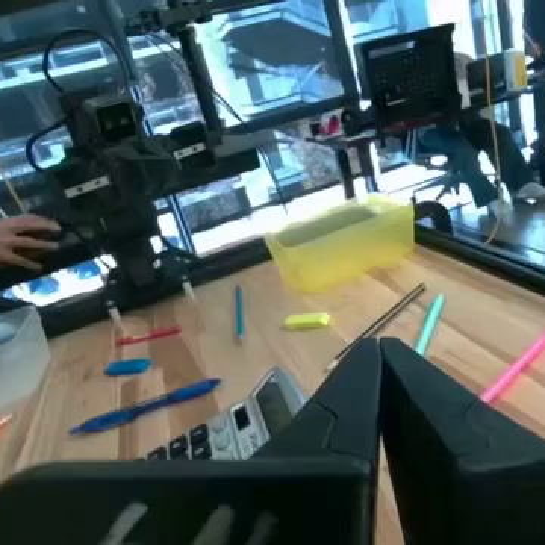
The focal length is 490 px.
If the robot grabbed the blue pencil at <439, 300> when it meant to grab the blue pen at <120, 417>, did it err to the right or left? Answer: right
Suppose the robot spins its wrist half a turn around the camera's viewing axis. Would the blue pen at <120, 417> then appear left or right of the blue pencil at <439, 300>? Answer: right
